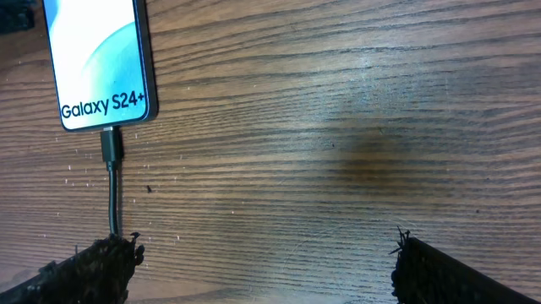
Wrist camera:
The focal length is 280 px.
The point at <428, 66> is at a depth of 125 millimeters.
Measured point to point, the point at <426, 154> and the point at <318, 251> are 73 millimeters apart.
The camera depth at the point at <199, 239> is 168 millimeters.
The point at <153, 59> is at a depth of 168 millimeters.
The camera depth at the point at <318, 251> is 147 millimeters.
